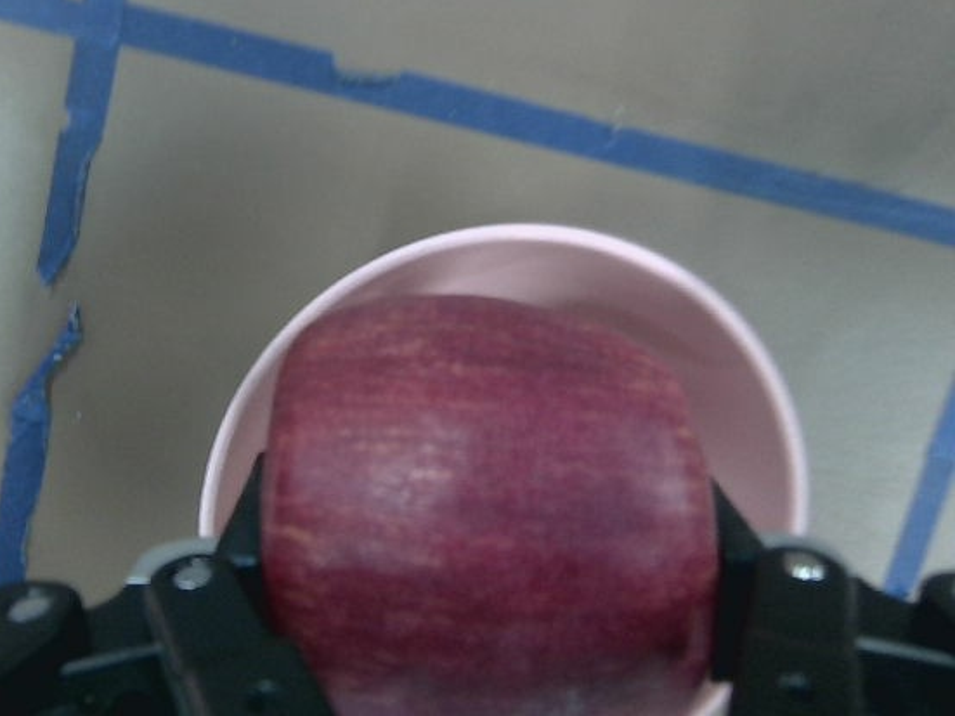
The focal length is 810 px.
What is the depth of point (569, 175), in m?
0.208
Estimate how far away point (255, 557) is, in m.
0.115
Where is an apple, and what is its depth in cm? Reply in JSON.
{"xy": [491, 526], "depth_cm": 11.2}
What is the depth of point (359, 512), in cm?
11.2
